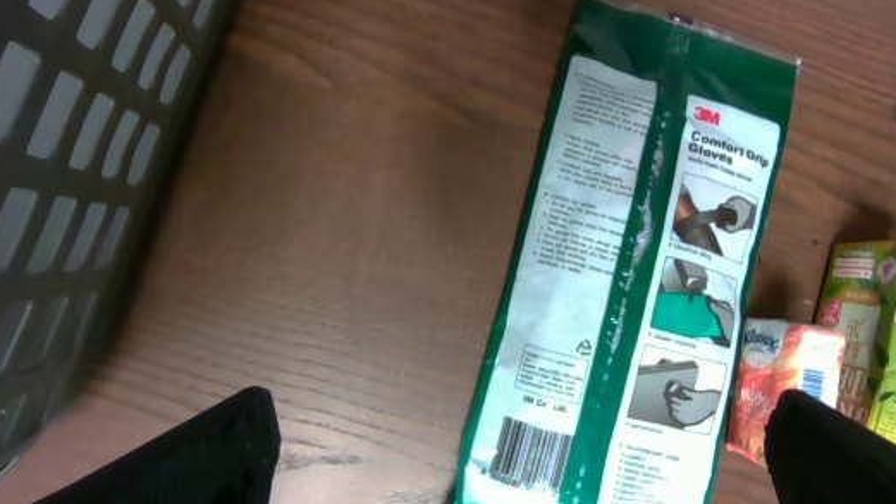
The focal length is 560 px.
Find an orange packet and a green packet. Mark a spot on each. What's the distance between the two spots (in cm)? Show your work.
Orange packet: at (791, 353), depth ≈ 27.2 cm
Green packet: at (601, 405), depth ≈ 28.5 cm
Offset across the image ≈ 9.6 cm
Depth offset = 28.5 − 27.2 = 1.3 cm
Straight-line distance = √(offset across the image² + depth offset²) = √(9.6² + 1.3²) = 9.7 cm
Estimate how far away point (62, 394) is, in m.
0.241
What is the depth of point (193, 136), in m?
0.283
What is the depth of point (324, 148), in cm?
29.3
